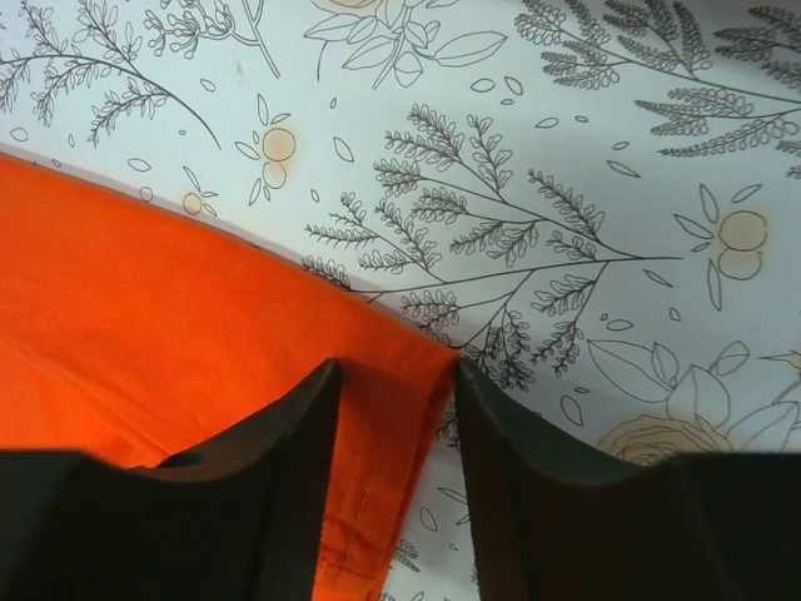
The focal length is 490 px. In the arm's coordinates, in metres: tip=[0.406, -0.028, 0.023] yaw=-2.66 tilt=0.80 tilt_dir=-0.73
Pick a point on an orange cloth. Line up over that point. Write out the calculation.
Orange cloth: pixel (152, 328)
Spot straight below the gripper: (397, 368)
Offset right in the image: about -0.099 m
Offset up in the image: about 0.005 m
Image right, in the arm's axes = (cos(yaw), sin(yaw)) = (cos(-2.66), sin(-2.66)) = (-0.886, -0.463)
Image up, in the arm's axes = (-sin(yaw), cos(yaw)) = (0.463, -0.886)
Move = offset right * image right + offset up * image up = -0.099 * (-0.886, -0.463) + 0.005 * (0.463, -0.886) = (0.090, 0.041) m
Target = tip + move = (0.406, -0.028) + (0.090, 0.041) = (0.496, 0.013) m
Length of the move = sqrt(0.090^2 + 0.041^2) = 0.099 m
Lined up already (within 0.02 m)? 0.099 >= 0.02, so no
